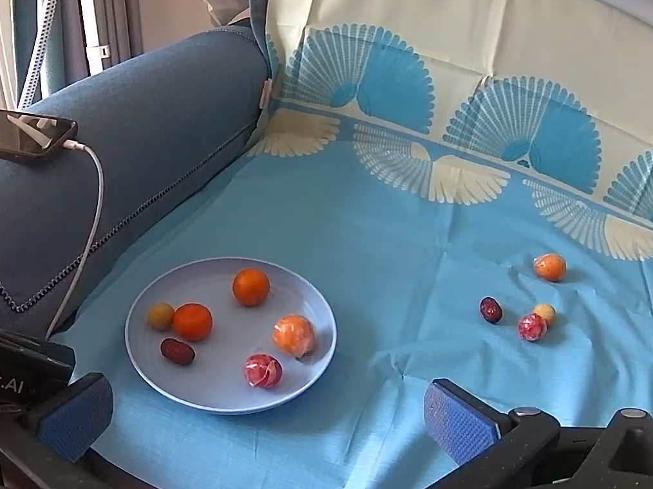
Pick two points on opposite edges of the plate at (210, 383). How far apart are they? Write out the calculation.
Actual size ≈ 20.0 cm
Edges: (128, 314), (331, 355)
Size in the image = √((331 - 128)² + (355 - 314)²) = 207 px
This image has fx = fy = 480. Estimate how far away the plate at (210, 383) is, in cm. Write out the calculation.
Depth = focal length · actual size / size in the image = 480 · 20.0 / 207 = 46.4 cm
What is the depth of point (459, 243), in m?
0.606
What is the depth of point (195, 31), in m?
1.086
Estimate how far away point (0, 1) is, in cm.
91.7
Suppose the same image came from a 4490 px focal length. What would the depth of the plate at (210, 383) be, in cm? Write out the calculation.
Depth = focal length · actual size / size in the image = 4490 · 20.0 / 207 = 433.8 cm
